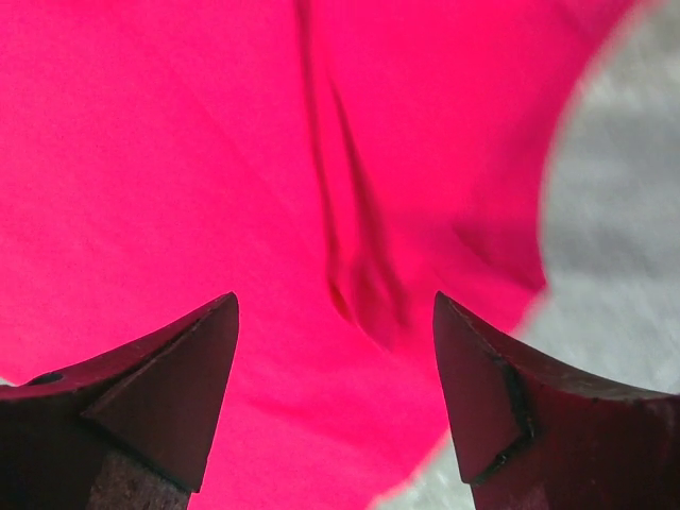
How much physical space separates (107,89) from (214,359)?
167 millimetres

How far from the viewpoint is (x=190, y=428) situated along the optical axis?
0.342ft

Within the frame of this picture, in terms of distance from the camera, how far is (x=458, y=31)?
0.18 meters

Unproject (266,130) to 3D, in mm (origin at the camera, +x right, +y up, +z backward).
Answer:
(-40, 60, -203)

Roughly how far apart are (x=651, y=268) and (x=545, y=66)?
109 mm

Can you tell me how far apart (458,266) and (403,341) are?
0.05m

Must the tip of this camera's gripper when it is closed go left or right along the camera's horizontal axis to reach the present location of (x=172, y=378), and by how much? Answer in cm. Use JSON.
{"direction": "left", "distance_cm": 3.4}

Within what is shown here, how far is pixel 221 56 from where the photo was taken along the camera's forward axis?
0.636 ft

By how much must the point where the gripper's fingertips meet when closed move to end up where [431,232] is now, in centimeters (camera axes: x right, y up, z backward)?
(4.7, 2.9, -6.0)

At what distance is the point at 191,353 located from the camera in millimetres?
105

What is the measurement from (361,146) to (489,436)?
14.6 cm

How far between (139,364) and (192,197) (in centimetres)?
15.5

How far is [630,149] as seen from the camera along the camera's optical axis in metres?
0.18

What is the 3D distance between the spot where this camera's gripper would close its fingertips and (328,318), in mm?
89

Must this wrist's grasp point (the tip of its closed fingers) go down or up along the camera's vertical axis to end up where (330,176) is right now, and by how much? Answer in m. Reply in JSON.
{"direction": "up", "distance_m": 0.056}

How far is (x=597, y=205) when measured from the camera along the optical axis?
0.632 feet

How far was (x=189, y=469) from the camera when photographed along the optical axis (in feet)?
0.34

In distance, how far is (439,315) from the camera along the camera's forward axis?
137 millimetres

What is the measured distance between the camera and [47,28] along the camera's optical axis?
8.04 inches

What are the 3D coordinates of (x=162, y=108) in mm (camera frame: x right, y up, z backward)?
(-94, 73, -209)

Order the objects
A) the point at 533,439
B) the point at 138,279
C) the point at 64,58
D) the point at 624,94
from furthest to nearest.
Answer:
the point at 138,279, the point at 64,58, the point at 624,94, the point at 533,439

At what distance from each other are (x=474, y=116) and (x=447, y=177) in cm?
3.0

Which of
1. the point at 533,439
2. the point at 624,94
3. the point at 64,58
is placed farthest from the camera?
the point at 64,58

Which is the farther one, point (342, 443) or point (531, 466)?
point (342, 443)

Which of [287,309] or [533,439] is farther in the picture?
[287,309]

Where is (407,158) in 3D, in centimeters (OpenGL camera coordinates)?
(2.8, 4.5, -19.9)

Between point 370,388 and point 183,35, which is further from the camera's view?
point 370,388
